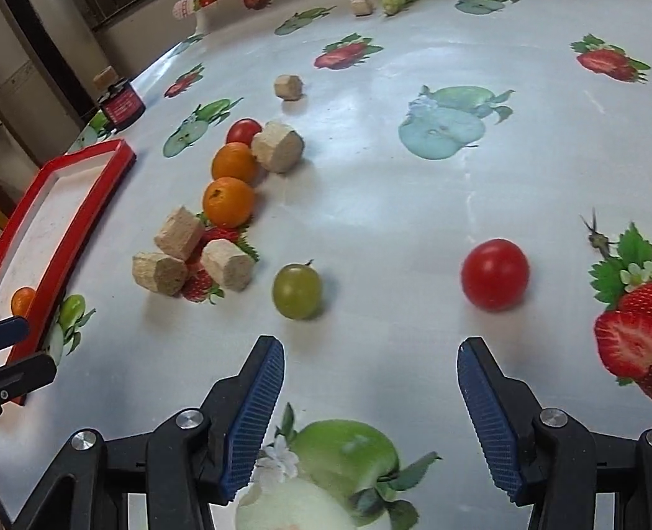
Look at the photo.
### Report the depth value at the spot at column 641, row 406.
about 4.4in

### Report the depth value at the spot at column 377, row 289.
about 7.7in

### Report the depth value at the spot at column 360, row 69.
about 13.0in

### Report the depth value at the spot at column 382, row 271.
about 7.9in

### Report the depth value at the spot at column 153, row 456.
about 2.6in

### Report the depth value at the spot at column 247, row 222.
about 10.2in

